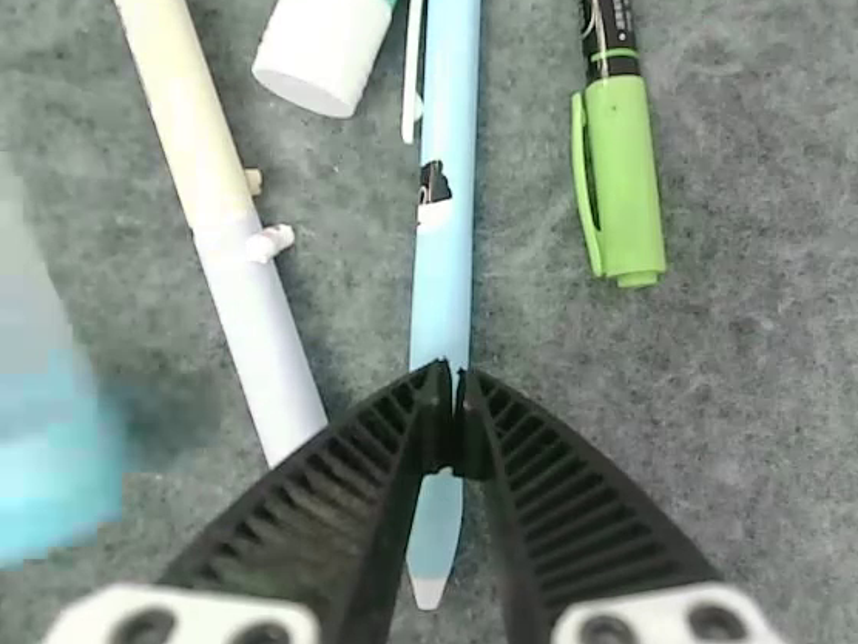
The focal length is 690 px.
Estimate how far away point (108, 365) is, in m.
0.132
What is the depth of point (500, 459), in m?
0.102
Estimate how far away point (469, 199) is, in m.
0.137
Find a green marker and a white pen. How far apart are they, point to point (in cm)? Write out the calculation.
Green marker: at (614, 136), depth ≈ 13.8 cm
White pen: at (201, 167), depth ≈ 12.9 cm
Offset across the image ≈ 7.8 cm
Depth offset = 13.8 - 12.9 = 0.9 cm
Straight-line distance = √(offset across the image² + depth offset²) = √(7.8² + 0.9²) = 7.9 cm
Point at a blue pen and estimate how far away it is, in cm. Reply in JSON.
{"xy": [443, 136], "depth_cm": 13.6}
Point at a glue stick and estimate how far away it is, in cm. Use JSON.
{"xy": [346, 13], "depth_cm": 12.7}
